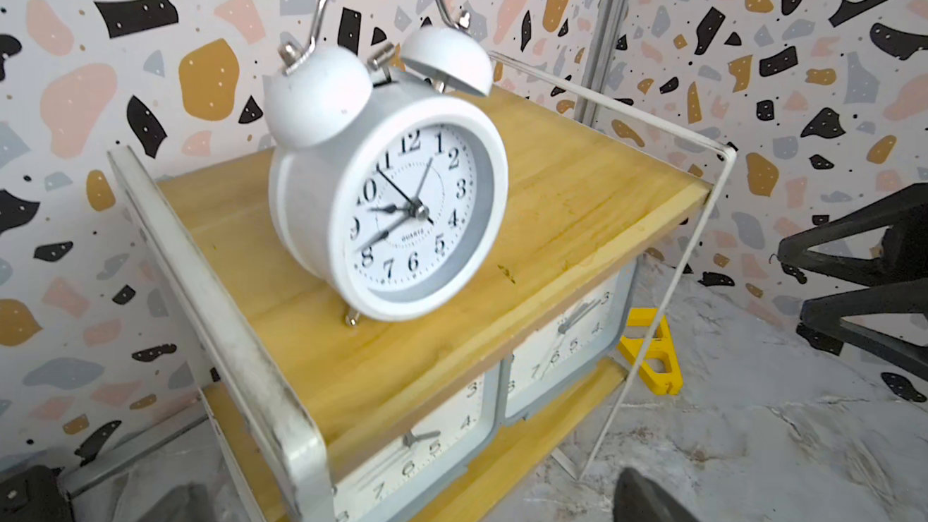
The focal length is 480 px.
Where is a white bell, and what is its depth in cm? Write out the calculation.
Location: (312, 99)
Opposite edges: (268, 125), (366, 69)
Span in pixels = √((366 - 268)² + (125 - 69)²) = 113 px
Physical span ≈ 3.4 cm
Distance from the camera = focal length · physical span / span in pixels = 480 · 3.4 / 113 = 14.4 cm
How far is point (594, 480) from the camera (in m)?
0.493
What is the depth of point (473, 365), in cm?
18.3
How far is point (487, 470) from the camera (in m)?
0.330
